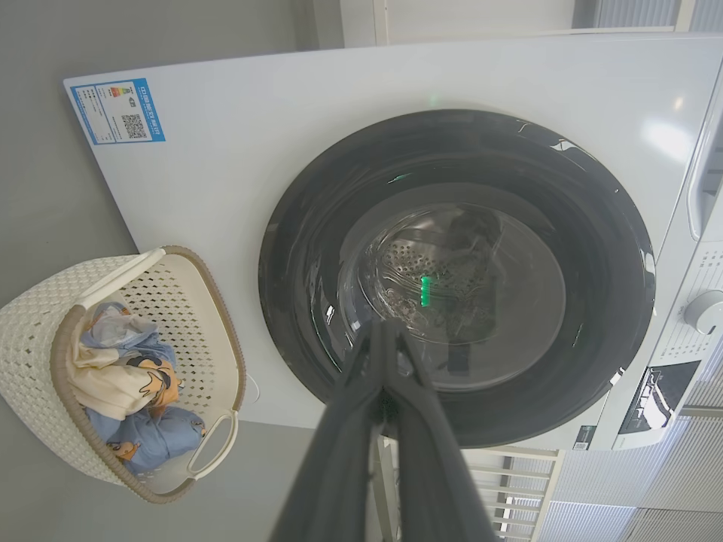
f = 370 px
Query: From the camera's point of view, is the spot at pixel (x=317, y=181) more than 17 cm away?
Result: yes
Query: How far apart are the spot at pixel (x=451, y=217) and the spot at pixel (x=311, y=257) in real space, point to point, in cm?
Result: 17.5
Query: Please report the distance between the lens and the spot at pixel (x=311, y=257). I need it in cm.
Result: 43.8
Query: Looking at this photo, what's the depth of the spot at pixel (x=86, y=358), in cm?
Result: 41.2
